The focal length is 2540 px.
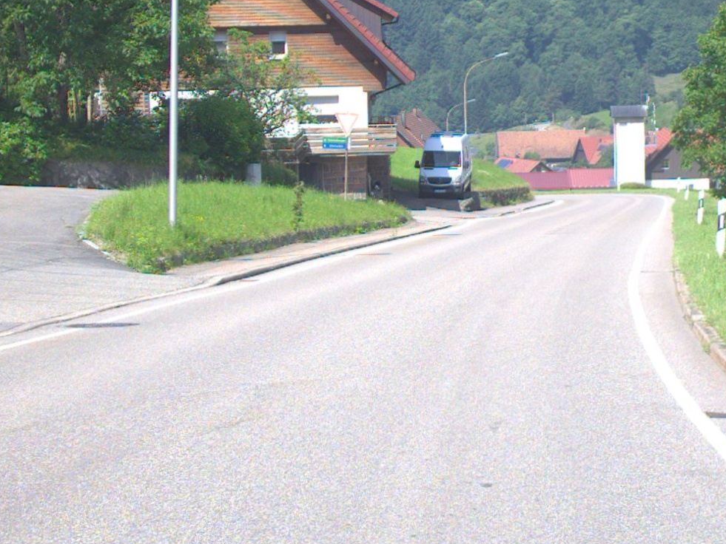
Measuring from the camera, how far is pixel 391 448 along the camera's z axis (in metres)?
14.7

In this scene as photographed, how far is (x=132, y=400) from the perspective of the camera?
1775 centimetres

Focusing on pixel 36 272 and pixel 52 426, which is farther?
pixel 36 272

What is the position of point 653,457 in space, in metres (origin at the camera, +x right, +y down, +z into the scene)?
(1.64, 1.04, 14.37)

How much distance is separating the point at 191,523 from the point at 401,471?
2368 mm

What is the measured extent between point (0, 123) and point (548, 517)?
69.2 metres

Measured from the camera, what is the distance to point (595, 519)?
11730 millimetres

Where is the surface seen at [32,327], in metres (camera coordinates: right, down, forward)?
(-3.55, 0.59, 27.30)

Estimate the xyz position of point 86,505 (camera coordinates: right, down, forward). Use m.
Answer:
(-1.30, 1.09, 11.99)

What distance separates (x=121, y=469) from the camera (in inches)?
536

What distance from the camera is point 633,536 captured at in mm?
11275

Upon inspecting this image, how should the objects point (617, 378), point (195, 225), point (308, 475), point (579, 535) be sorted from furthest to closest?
point (195, 225) > point (617, 378) > point (308, 475) > point (579, 535)

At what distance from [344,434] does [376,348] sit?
24.6ft

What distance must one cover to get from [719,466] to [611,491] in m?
1.32

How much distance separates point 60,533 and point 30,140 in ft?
225

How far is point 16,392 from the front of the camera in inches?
734

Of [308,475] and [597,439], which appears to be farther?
[597,439]

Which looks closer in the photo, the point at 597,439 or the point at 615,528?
the point at 615,528

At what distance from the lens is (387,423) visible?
1628 centimetres

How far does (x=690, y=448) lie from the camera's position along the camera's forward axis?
14.9 meters

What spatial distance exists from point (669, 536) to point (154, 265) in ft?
99.9

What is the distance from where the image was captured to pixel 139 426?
16.0 m

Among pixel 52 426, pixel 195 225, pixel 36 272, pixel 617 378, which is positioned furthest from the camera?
pixel 195 225
